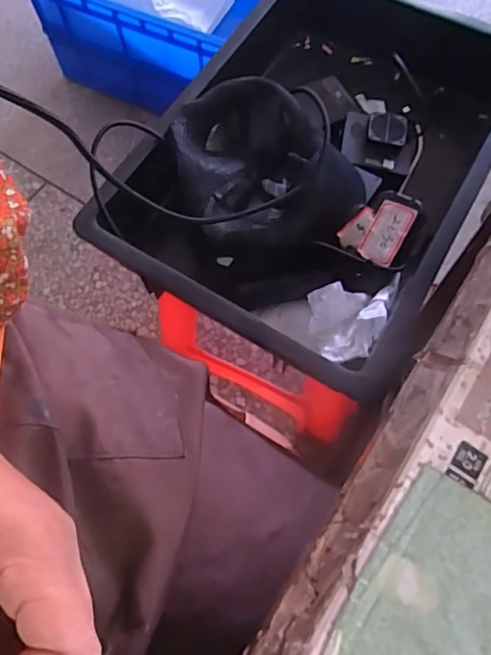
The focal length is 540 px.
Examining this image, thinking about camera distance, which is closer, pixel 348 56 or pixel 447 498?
pixel 447 498

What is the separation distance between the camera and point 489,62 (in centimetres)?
60.9

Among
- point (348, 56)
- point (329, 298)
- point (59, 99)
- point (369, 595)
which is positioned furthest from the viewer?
point (59, 99)

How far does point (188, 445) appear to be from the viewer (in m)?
0.373

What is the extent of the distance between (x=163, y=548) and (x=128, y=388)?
0.108m

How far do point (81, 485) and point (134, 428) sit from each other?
0.046 m

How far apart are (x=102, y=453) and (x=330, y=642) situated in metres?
0.171

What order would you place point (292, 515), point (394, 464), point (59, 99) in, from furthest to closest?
point (59, 99), point (292, 515), point (394, 464)

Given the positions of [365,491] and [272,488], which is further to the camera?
[272,488]

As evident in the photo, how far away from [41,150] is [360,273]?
1065 millimetres

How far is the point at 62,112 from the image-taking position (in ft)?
4.280

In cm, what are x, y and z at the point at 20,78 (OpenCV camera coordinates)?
(-58.2, -64.3, 132.0)

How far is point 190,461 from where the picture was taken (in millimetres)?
368

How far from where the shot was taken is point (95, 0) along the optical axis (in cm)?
103.2

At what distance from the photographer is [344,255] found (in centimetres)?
52.2

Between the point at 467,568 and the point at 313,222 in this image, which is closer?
the point at 467,568

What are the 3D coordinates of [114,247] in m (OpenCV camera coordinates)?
(-0.120, -0.073, 0.488)

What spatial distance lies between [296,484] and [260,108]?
1.261ft

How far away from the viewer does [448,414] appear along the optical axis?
0.264 m

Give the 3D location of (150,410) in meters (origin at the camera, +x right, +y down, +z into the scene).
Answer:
(-0.066, 0.056, 0.379)

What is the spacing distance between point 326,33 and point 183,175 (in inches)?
13.25

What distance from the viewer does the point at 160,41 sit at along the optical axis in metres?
1.040

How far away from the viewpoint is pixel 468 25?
59.4cm
